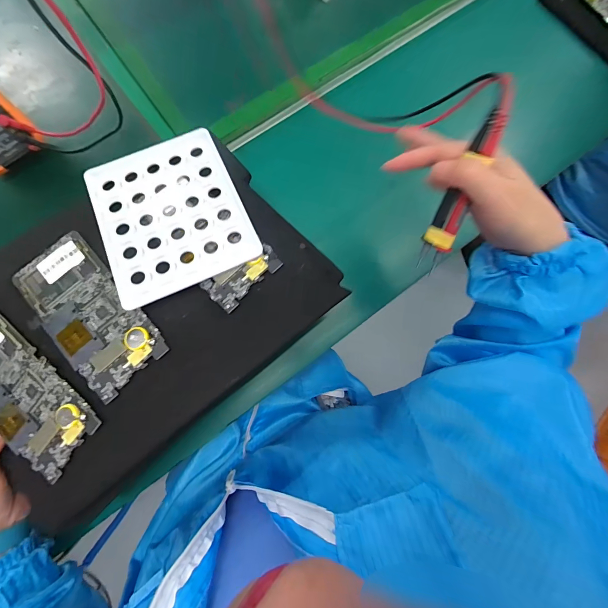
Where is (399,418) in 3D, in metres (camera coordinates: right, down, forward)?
(0.094, 0.112, 0.307)

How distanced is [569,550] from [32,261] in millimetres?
461

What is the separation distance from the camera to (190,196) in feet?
1.018

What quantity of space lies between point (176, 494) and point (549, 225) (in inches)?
18.90

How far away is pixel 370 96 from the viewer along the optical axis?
47.2cm

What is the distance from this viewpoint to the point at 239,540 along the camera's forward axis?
0.897 feet

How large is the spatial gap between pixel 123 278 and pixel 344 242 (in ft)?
1.007

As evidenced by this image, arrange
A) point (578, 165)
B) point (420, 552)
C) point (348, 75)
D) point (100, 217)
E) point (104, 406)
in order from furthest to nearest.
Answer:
point (578, 165) > point (348, 75) > point (100, 217) > point (104, 406) > point (420, 552)

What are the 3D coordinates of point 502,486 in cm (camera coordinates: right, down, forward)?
(13.2, 12.1, 20.7)

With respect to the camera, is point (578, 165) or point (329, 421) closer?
point (329, 421)

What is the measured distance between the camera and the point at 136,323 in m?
0.282

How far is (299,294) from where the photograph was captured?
0.301 meters

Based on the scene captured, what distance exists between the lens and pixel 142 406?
272mm

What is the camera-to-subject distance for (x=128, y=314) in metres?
0.282

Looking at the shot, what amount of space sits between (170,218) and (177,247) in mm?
34

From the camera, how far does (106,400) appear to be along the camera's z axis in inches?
10.54

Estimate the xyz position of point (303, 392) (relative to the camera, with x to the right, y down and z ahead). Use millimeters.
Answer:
(0, 139, 488)

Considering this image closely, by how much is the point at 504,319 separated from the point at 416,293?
28.5cm

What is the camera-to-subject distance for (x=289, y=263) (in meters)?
0.303

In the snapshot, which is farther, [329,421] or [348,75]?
[348,75]

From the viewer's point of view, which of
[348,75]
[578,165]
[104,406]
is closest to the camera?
[104,406]

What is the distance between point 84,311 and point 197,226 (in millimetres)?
127

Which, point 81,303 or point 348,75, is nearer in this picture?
point 81,303
